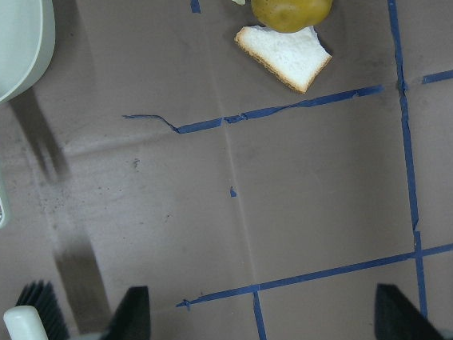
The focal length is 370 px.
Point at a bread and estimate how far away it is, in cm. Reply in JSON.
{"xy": [294, 56], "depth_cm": 45.1}
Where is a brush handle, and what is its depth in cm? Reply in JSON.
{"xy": [22, 322], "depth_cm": 37.8}
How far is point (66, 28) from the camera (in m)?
0.448
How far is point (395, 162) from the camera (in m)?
0.497
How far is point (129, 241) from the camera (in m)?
0.504
